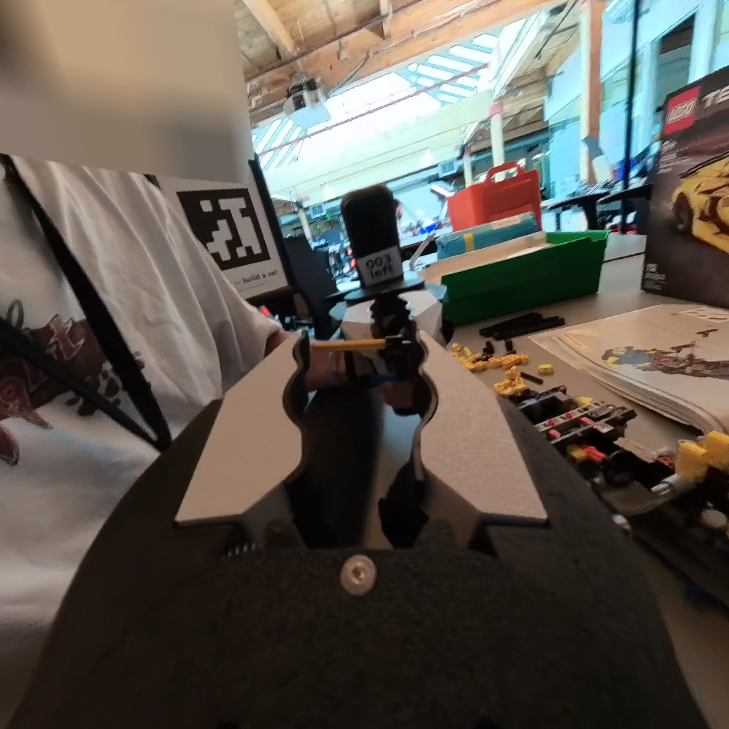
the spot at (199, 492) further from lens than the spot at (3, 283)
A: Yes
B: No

B: No

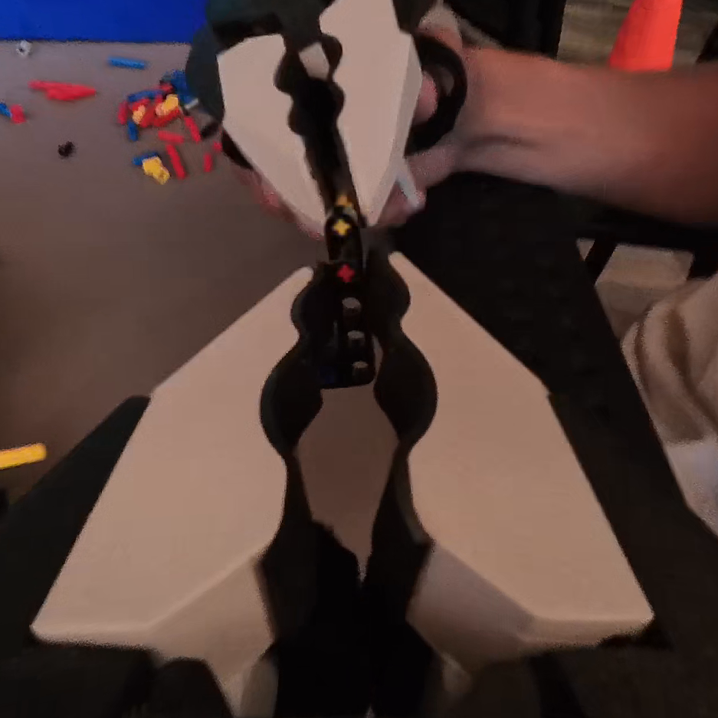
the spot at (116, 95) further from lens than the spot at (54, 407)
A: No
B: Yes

B: Yes

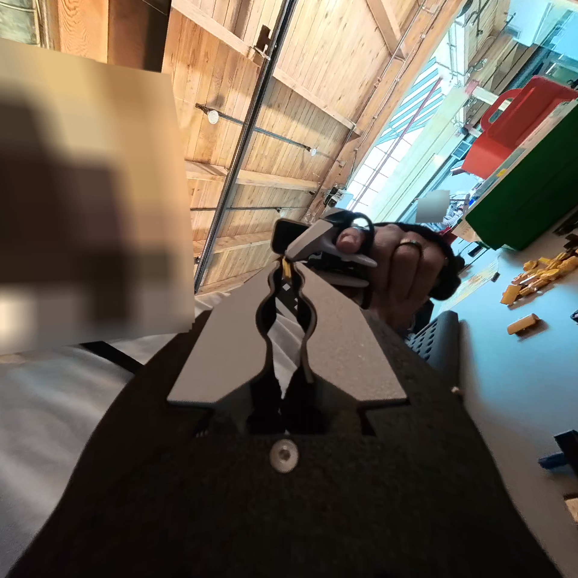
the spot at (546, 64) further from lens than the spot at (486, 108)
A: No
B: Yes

A: No

